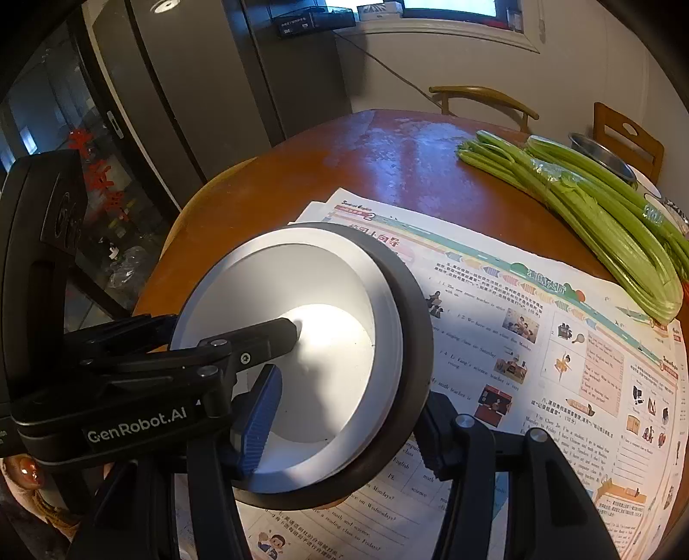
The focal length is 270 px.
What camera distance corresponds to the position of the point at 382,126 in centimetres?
45.6

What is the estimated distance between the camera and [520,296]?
201mm

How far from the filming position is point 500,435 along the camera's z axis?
68 millimetres

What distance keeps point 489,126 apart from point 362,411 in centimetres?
65.4

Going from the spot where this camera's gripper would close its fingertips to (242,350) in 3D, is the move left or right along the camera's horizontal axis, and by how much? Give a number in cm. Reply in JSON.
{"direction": "left", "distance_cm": 4.3}

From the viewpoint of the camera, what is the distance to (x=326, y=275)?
4.84 inches

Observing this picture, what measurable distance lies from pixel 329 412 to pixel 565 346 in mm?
205

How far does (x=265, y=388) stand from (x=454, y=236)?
0.239 meters

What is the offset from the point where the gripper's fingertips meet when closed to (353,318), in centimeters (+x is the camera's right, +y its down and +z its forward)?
(0.5, -2.8, 0.5)

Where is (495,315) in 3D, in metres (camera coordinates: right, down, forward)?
(0.131, 0.012, 0.198)

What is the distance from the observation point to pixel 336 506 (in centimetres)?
14.1

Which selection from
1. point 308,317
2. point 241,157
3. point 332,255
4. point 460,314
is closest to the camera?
point 332,255

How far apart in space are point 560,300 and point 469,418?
0.206 m

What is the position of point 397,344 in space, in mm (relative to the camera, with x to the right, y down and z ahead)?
(17, 14, 81)

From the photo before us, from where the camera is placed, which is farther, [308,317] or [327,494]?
[308,317]

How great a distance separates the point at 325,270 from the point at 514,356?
16.5cm

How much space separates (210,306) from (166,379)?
2.51 inches

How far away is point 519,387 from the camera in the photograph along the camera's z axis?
6.31 inches

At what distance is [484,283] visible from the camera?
8.51 inches

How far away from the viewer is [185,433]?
0.064 metres

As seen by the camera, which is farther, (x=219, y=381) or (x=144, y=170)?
(x=144, y=170)

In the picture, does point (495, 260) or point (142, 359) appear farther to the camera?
point (495, 260)

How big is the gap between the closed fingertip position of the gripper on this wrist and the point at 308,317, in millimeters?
36

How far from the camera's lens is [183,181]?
3.584 ft

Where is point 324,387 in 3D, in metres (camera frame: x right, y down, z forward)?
(-0.009, 0.043, 0.129)

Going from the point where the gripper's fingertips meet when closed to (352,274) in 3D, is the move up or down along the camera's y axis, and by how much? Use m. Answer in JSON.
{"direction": "up", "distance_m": 0.047}

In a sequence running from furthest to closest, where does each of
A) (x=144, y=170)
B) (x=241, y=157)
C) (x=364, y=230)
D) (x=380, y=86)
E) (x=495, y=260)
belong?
(x=144, y=170) > (x=380, y=86) > (x=241, y=157) > (x=364, y=230) > (x=495, y=260)
